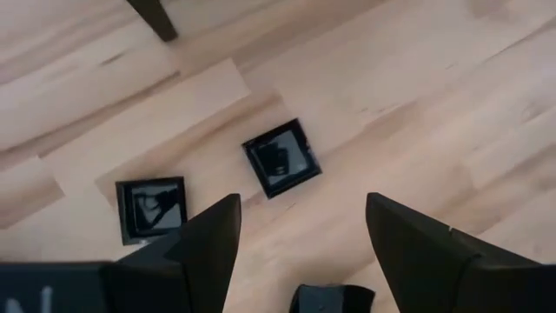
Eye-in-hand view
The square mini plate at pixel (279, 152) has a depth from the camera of 285 mm.
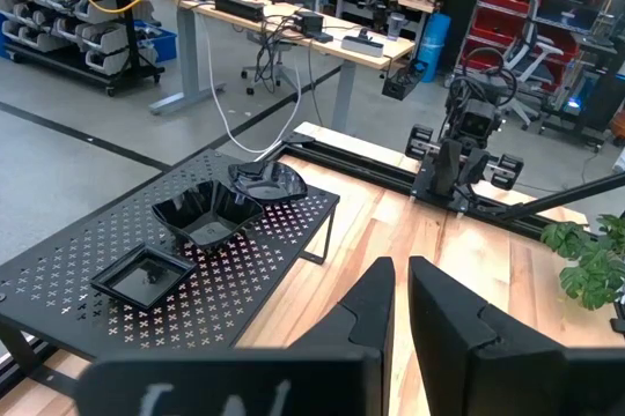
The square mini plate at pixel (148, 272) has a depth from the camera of 353 mm.
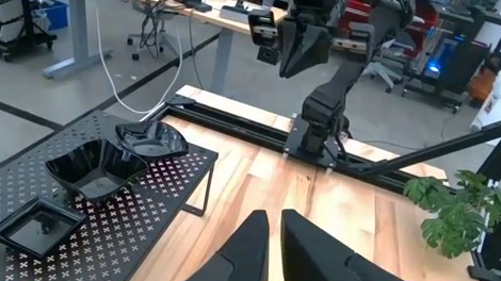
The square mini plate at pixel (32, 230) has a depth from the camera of 347 mm.
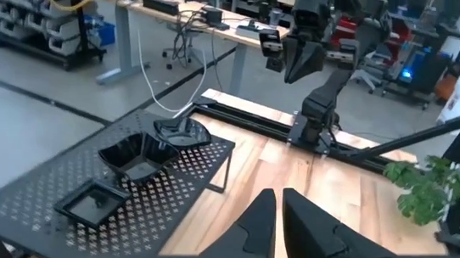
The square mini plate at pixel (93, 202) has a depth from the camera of 347 mm.
